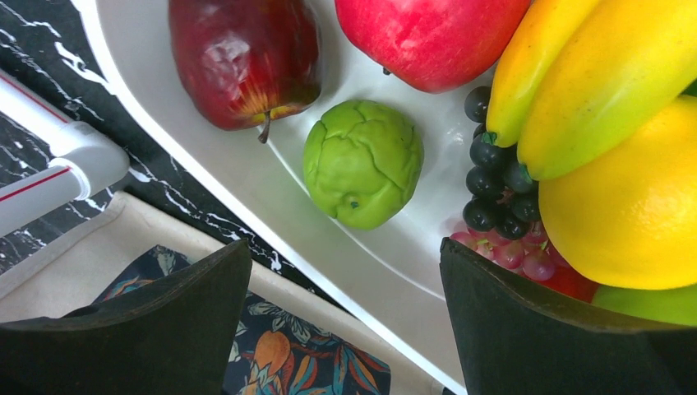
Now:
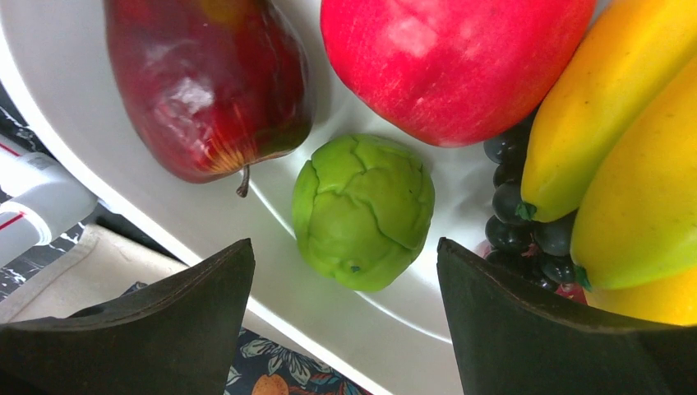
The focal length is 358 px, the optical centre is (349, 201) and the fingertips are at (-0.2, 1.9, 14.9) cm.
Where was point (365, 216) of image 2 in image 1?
[364, 154]
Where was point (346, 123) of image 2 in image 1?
[349, 95]
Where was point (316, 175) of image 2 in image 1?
[325, 127]
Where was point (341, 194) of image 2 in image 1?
[345, 138]
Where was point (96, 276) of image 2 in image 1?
[122, 237]
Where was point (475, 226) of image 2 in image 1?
[460, 189]
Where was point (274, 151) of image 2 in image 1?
[292, 102]
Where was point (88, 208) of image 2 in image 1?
[122, 172]
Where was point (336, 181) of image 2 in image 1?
[341, 129]
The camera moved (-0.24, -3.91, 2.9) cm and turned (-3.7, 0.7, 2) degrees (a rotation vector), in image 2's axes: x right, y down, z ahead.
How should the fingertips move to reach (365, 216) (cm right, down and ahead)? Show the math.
Same point in image 1: (364, 154)
Lens distortion: small
With the camera's turn undone = (364, 154) rotated by (3.7, -0.7, -2) degrees = (358, 130)
Shift in y = 130 - 216 = -86 px
Pixels from centre = 130 - 201 = -71 px
Depth = (focal length · move down - pixels from centre · move ahead) / shift = (358 · (-3.91) - (-71) · 2.9) / (-86) = (-1399.78 - (-205.9)) / (-86) = -1193.88 / (-86) = 13.9 cm
Right of the camera = (x - centre x) · depth / focal length = (365 - 349) · 13.9 / 358 = 0.6 cm
Down from the camera = (y - centre y) · depth / focal length = (216 - 201) · 13.9 / 358 = 0.6 cm
From the fingertips = (right, down, depth) - fingertips = (0.6, 0.6, 13.9) - (-0.2, 1.9, 14.9) = (0.8, -1.3, -1.0) cm
Would closing now pinch that exact spot? maybe
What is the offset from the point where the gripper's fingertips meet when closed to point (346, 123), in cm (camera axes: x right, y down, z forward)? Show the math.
Same point in image 1: (349, 95)
Lens distortion: small
With the camera's turn undone = (349, 95) rotated by (3.7, -0.7, -2) degrees = (340, 69)
Shift in y = 69 - 123 = -54 px
Pixels from centre = 69 - 201 = -132 px
Depth = (focal length · move down - pixels from centre · move ahead) / shift = (358 · (-3.91) - (-132) · 2.9) / (-54) = (-1399.78 - (-382.8)) / (-54) = -1016.98 / (-54) = 18.8 cm
Right of the camera = (x - centre x) · depth / focal length = (346 - 349) · 18.8 / 358 = -0.2 cm
Down from the camera = (y - centre y) · depth / focal length = (123 - 201) · 18.8 / 358 = -4.1 cm
From the fingertips = (right, down, depth) - fingertips = (-0.2, -4.1, 18.8) - (-0.2, 1.9, 14.9) = (0.0, -6.0, 3.9) cm
Would closing now pinch that exact spot? no
